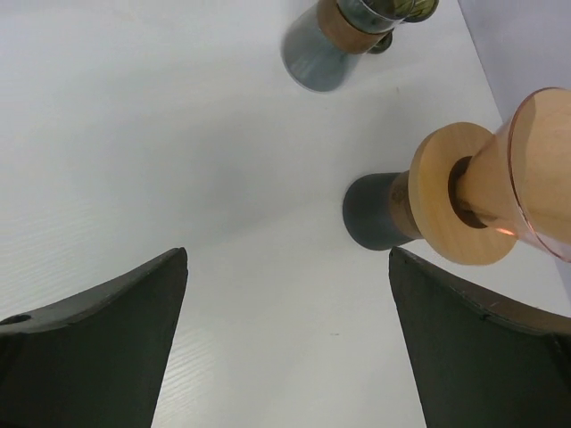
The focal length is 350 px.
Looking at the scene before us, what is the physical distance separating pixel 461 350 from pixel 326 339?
0.988 feet

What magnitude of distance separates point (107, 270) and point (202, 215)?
0.315ft

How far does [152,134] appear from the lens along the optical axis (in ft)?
1.088

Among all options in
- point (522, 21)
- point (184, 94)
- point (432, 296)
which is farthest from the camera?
point (522, 21)

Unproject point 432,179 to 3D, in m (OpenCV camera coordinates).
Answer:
(0.111, -0.029, 0.271)

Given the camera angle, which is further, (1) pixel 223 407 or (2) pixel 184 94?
(2) pixel 184 94

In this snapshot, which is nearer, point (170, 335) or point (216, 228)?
point (170, 335)

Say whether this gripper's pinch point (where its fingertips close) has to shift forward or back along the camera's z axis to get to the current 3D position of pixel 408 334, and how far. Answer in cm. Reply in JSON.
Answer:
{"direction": "back", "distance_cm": 2.3}

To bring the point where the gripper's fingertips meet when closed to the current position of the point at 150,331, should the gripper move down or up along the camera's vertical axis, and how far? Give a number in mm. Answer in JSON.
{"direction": "down", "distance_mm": 20}

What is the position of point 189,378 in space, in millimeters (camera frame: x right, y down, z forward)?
(-91, 148, 317)

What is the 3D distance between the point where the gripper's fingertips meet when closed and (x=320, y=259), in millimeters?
236

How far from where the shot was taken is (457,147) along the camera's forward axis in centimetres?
28.4

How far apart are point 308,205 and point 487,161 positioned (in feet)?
0.628

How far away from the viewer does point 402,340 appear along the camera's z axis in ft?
1.337

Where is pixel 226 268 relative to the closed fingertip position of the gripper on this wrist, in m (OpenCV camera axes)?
(-0.061, 0.034, 0.192)

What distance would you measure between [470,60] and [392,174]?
0.295 meters

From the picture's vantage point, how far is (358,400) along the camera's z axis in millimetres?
377

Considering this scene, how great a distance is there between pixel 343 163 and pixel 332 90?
89 millimetres

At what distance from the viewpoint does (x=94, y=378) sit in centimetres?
8.0

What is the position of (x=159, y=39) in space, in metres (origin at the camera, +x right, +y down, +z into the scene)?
(-0.130, -0.176, 0.345)

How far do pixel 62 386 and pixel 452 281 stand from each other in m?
0.101

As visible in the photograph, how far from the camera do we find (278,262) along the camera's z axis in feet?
1.190

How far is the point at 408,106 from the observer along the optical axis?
1.497ft

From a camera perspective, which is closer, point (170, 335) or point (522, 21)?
point (170, 335)

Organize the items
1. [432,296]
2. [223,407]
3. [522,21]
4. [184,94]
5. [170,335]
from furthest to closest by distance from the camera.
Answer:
[522,21], [184,94], [223,407], [170,335], [432,296]

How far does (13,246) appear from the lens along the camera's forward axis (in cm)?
28.1

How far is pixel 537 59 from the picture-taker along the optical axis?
1.560 ft
